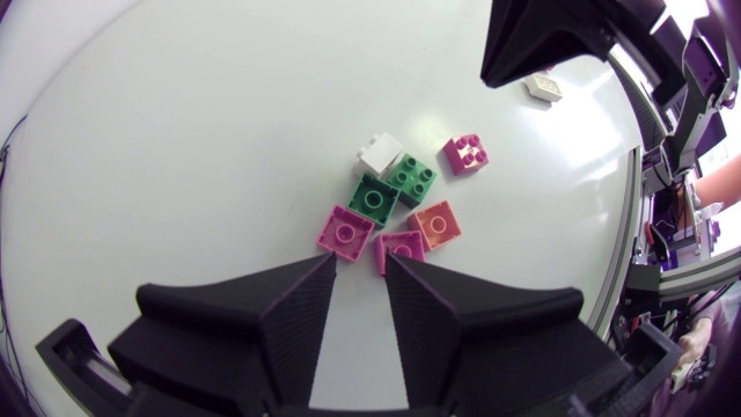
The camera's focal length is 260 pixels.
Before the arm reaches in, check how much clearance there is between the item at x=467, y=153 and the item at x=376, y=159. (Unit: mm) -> 55
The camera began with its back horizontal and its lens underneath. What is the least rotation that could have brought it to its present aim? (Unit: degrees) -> 19
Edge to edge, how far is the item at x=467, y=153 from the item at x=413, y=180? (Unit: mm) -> 34
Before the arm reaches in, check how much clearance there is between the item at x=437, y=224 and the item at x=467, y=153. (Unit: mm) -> 40
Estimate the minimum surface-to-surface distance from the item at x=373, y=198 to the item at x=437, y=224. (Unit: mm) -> 15
